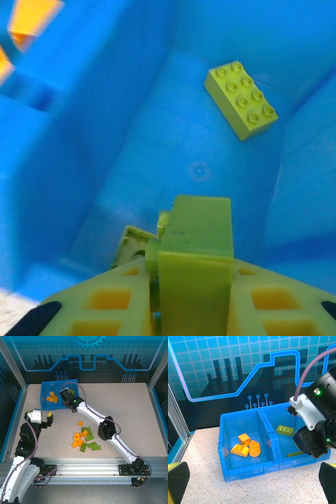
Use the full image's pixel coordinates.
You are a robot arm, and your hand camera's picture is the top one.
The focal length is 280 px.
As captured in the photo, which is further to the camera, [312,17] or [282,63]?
[282,63]

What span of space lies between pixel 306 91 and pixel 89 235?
0.685 ft

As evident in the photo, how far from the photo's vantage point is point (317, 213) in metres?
0.15

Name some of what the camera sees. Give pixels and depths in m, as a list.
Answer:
- green brick (241, 99): 0.223 m
- light green lego (194, 245): 0.071 m

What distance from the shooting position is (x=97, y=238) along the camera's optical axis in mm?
186

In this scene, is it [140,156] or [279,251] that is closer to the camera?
[279,251]

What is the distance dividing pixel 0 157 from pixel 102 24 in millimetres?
67

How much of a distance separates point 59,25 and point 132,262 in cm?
9.5

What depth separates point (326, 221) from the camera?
5.34 inches

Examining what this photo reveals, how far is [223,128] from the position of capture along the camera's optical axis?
0.23m

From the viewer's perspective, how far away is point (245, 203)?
20.9cm

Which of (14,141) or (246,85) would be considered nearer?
(14,141)

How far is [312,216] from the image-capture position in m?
0.15

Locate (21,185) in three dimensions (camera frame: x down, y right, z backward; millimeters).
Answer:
(6, -49, -95)

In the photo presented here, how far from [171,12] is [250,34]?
0.215ft

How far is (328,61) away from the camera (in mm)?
202

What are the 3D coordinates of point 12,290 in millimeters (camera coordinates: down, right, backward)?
(54, -69, -124)

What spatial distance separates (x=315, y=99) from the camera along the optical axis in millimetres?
207
